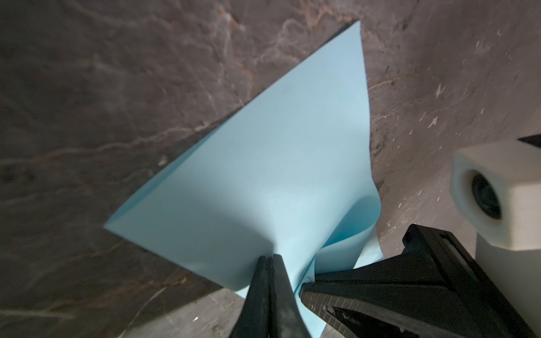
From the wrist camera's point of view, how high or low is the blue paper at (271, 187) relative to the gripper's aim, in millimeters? Target offset 44mm up.
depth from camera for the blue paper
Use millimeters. 78mm.
